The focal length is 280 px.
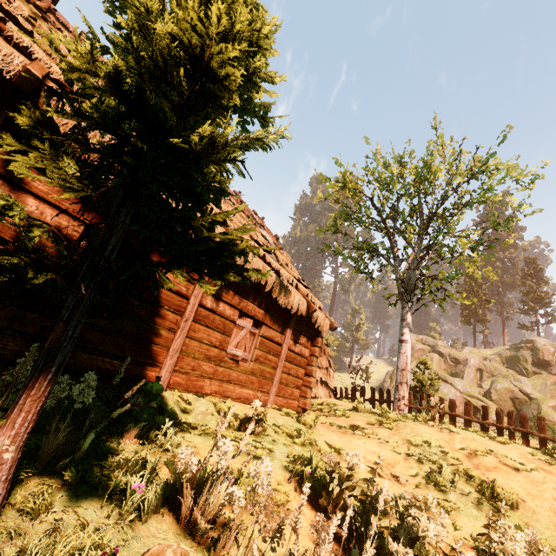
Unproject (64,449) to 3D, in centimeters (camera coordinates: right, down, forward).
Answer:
(-224, 180, 292)

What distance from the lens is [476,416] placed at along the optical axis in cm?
2703

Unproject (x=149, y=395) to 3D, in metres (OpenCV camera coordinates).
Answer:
(-2.21, 2.03, 4.80)

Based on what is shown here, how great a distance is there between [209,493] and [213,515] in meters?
0.21

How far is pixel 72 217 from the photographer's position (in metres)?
4.37

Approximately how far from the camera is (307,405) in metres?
9.73

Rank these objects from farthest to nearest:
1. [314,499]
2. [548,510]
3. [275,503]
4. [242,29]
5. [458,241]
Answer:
[458,241], [548,510], [314,499], [275,503], [242,29]

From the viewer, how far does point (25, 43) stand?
390cm

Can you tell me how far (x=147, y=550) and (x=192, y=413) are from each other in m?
3.19

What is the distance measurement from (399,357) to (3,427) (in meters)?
14.7

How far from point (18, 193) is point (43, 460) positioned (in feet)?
11.2

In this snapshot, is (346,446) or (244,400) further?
(244,400)

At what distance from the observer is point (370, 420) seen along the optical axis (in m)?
8.38

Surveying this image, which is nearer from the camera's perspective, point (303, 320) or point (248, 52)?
point (248, 52)

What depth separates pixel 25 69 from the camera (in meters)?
3.30

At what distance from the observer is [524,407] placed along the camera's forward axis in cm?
2575

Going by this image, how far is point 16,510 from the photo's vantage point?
7.14 feet

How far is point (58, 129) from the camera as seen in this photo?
114 inches

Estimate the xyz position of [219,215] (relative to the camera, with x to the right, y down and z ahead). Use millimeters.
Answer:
(-665, -705, 3154)

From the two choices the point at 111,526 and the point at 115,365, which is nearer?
the point at 111,526

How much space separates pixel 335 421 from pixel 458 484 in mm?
3547

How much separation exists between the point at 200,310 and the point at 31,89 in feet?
14.6

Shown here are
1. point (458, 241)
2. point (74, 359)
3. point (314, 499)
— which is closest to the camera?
point (314, 499)
